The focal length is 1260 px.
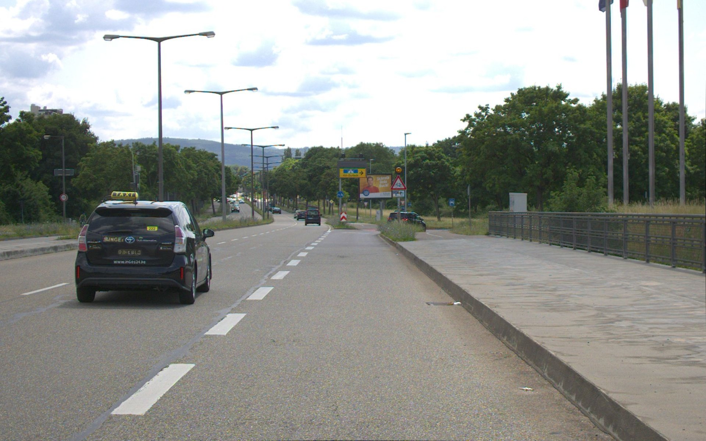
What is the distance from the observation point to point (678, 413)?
308 inches

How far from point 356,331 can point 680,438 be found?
7891mm

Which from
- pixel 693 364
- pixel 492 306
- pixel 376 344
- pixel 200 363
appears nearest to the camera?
pixel 693 364

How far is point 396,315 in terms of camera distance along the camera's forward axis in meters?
16.9

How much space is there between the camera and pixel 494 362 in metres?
11.9

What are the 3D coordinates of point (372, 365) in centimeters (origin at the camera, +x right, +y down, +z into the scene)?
(21, 137, 1168)

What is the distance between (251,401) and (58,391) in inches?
60.3

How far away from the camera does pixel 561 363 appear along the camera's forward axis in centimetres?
1103

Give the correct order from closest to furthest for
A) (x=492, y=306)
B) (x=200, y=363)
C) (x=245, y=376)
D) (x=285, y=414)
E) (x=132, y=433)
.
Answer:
(x=132, y=433) < (x=285, y=414) < (x=245, y=376) < (x=200, y=363) < (x=492, y=306)

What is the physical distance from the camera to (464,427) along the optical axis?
8.39 meters

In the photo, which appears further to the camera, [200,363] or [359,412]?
[200,363]

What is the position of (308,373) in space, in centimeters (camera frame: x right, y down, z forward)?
(-37, 138, 1104)

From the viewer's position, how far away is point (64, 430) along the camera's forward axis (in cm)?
808

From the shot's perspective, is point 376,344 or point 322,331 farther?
point 322,331

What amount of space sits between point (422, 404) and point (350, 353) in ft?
10.4

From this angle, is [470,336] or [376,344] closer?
[376,344]

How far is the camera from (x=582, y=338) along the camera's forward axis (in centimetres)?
1210

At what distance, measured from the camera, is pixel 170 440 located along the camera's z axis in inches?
314

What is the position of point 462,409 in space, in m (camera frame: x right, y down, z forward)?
(0.82, 1.40, 9.22)

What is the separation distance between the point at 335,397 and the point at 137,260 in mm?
8417

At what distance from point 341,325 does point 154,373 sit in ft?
15.6

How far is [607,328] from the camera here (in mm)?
12893

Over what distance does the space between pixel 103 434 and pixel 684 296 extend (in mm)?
10564
